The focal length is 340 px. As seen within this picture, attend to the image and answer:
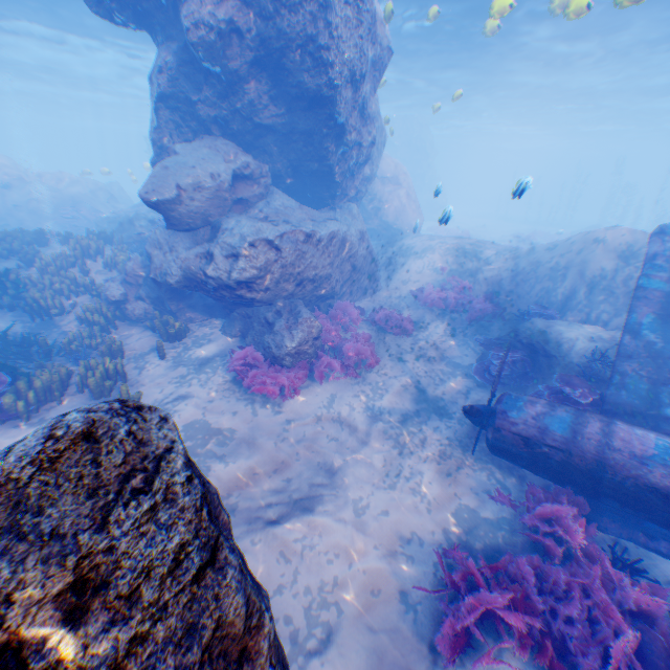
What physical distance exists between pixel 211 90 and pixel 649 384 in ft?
41.8

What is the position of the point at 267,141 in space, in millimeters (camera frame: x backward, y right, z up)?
(-10820, -2181, 6239)

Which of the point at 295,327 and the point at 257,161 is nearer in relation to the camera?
the point at 295,327

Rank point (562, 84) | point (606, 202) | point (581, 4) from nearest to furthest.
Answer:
point (581, 4) < point (562, 84) < point (606, 202)

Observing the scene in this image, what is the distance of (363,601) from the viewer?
462 centimetres

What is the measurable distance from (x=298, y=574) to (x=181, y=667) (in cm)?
418

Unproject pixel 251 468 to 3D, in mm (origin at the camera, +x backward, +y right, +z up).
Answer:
(-6113, -1519, -2436)

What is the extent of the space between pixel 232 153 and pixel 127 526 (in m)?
10.9

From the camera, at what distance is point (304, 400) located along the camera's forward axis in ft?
26.8

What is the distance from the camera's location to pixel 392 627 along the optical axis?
4.39 metres

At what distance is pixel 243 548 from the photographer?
4.83 meters

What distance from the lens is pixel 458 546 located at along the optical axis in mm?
5461

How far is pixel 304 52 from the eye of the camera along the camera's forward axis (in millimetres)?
8688

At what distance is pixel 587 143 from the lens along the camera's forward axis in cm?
6156

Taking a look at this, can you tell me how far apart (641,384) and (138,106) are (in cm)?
6051

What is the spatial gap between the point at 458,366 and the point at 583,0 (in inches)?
368

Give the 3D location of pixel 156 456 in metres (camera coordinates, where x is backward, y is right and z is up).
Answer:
(-1.42, -0.76, -0.52)

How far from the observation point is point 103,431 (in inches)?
53.2

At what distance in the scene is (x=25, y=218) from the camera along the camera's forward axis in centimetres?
2042

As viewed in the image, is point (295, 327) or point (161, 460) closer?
point (161, 460)

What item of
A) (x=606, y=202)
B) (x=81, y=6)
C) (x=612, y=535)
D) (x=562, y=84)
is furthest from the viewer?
(x=606, y=202)

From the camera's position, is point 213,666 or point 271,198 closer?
point 213,666

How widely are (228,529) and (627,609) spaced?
5.76 metres
